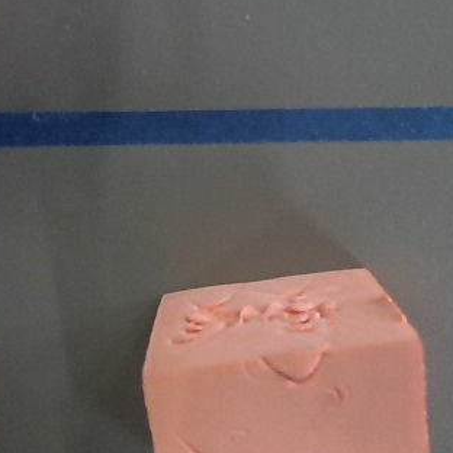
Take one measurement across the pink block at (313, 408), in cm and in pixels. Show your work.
True span ≈ 5.9 cm
Edge pixels: (150, 422), (424, 400)
Span in the image = √((424 − 150)² + (422 − 400)²) = 275 px
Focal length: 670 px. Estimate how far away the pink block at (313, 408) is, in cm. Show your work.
Distance = focal length × true span / span in the image = 670 × 5.9 / 275 = 14.4 cm
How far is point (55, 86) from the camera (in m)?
0.189
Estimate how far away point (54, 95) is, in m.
0.189
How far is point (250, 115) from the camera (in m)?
0.193
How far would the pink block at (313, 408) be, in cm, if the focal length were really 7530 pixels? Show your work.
Distance = focal length × true span / span in the image = 7530 × 5.9 / 275 = 161.6 cm
